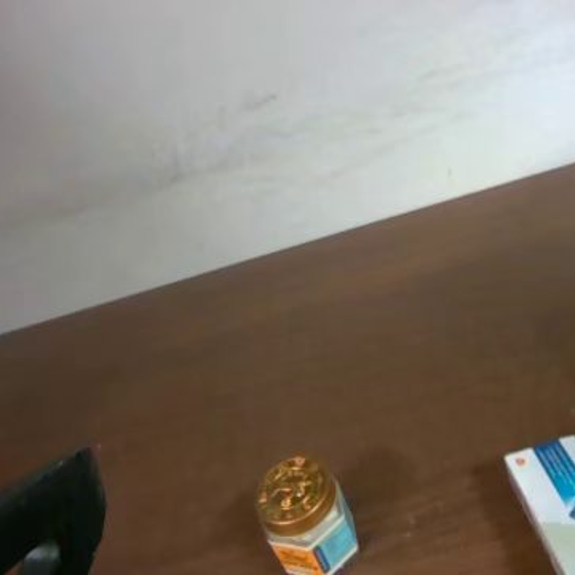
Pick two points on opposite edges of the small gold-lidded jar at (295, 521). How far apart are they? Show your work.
Actual size: about 4.0 cm
Endpoints: (265, 534), (345, 502)
Size in pixels = sqrt((345 - 265)^2 + (534 - 502)^2) = 86 px
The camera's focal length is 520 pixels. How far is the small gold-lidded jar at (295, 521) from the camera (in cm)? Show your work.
Distance from the camera = focal length * actual size / size in pixels = 520 * 4.0 / 86 = 24.2 cm
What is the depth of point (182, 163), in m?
0.57
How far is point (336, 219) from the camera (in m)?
0.62
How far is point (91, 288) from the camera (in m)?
0.63
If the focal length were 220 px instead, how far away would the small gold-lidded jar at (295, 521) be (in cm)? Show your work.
Distance from the camera = focal length * actual size / size in pixels = 220 * 4.0 / 86 = 10.2 cm
